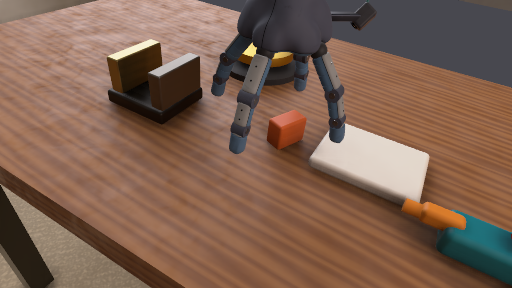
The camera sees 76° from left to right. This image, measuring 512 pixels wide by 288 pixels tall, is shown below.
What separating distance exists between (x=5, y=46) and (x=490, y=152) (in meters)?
0.871

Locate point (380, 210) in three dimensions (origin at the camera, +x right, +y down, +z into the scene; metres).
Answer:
(0.147, 0.079, 0.387)

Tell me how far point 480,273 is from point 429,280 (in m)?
0.059

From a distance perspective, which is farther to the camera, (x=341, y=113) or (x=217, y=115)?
(x=217, y=115)

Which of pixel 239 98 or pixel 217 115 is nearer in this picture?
pixel 239 98

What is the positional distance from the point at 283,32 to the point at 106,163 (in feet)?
0.875

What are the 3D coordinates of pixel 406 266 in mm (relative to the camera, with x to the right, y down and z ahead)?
(153, 124, 331)

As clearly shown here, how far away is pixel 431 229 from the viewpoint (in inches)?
14.62

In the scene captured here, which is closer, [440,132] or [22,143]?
[22,143]

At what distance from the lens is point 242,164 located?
428mm

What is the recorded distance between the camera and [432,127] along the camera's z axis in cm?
53.9

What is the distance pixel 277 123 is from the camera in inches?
17.24

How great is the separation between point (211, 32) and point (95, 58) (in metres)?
0.273

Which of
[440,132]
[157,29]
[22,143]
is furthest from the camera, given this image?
[157,29]

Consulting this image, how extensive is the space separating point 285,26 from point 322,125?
0.234 meters

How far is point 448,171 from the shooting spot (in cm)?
45.4

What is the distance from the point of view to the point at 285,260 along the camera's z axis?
324 mm

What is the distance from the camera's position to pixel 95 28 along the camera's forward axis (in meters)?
0.734

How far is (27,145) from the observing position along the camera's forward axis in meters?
0.419

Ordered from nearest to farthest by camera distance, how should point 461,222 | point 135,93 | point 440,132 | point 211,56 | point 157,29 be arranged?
point 461,222
point 135,93
point 440,132
point 211,56
point 157,29

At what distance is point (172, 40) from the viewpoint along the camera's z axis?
0.720 meters

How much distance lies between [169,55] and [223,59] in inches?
11.62

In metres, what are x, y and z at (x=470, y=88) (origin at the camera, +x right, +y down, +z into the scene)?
(0.437, -0.113, 0.666)
